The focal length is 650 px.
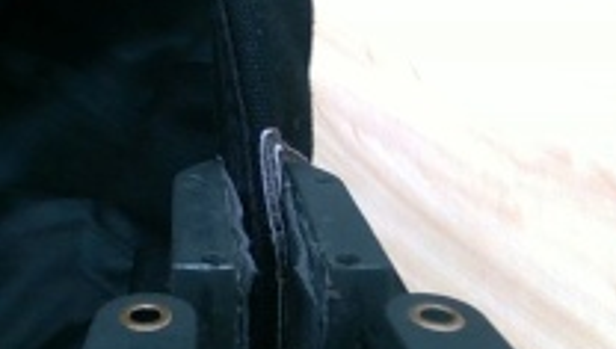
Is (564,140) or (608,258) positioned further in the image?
(564,140)

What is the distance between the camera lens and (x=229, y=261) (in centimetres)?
7.6

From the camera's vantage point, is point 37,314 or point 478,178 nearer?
point 37,314

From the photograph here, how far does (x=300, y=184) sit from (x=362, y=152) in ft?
0.621

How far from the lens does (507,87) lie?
326 mm

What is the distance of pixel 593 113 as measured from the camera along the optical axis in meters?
0.319

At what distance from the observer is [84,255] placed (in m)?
0.198

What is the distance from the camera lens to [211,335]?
7.5 cm

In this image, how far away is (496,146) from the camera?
0.970ft

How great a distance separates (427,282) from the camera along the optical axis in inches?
9.42

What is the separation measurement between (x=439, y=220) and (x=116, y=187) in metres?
0.125

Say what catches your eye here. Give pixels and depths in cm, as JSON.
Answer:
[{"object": "hat", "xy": [60, 116], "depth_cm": 21.4}]

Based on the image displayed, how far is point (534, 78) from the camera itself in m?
0.334

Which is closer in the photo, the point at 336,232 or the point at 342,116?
the point at 336,232

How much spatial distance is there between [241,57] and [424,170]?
19.1 cm

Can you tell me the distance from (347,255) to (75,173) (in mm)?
163

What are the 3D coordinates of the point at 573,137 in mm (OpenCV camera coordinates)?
(114, -16, 306)

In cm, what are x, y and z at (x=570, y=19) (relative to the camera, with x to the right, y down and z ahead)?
(13.9, -8.4, 37.7)
